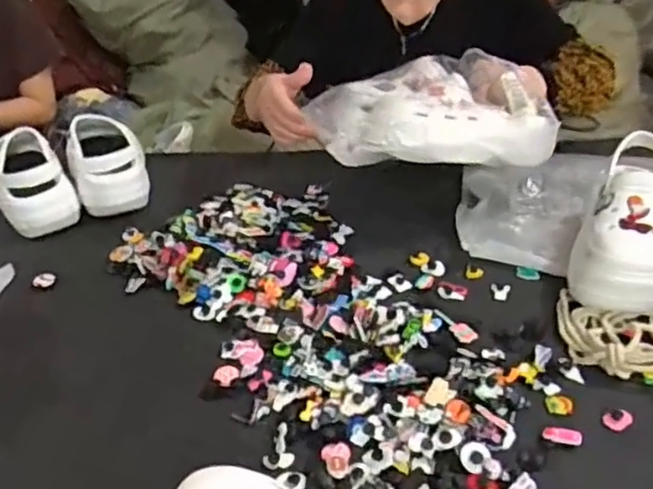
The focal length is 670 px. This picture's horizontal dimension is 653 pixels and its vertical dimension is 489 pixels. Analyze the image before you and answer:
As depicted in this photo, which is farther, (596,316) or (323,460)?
(596,316)

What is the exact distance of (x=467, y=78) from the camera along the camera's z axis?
90.1cm

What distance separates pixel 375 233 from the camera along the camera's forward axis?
91.1cm

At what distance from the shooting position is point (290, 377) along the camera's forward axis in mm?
681

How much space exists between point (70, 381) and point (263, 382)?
193mm

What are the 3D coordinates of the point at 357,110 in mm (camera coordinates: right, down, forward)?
(42, -180, 897)

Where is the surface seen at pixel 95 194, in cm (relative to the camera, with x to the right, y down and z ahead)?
(-33.4, -7.2, 97.9)

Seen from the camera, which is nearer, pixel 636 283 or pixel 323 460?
pixel 323 460

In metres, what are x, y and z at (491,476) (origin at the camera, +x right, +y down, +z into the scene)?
(0.139, 0.196, 0.562)

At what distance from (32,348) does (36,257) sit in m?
0.25

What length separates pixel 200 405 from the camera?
677 mm

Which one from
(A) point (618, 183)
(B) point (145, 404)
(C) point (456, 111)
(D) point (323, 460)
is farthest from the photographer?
(C) point (456, 111)

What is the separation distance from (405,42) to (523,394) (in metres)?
0.73

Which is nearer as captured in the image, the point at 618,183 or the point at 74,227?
the point at 618,183

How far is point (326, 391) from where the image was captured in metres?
0.66

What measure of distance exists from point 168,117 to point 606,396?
132.5 centimetres

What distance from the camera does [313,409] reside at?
637 mm

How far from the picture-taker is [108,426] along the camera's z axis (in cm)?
64.6

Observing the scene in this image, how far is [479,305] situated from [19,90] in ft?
3.68

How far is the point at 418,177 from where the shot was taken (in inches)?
37.19

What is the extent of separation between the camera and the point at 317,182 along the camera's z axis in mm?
1038

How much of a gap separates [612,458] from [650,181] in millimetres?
332

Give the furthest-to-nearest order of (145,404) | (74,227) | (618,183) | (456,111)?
(74,227) > (456,111) > (618,183) > (145,404)
